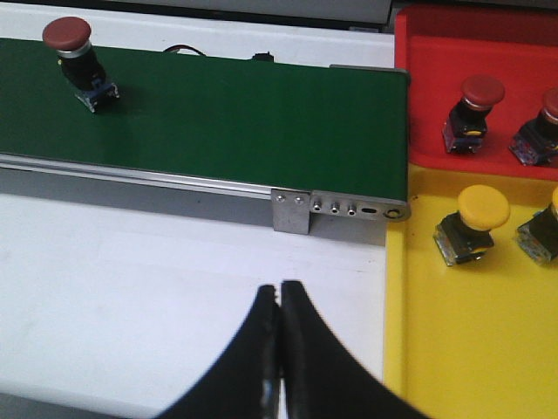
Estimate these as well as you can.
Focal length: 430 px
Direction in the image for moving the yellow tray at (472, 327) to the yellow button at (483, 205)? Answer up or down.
up

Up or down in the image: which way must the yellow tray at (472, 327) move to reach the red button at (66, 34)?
up

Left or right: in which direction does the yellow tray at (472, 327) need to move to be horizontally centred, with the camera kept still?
left

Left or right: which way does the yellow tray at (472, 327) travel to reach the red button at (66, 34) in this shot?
left

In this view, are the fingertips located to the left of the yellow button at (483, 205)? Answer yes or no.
yes

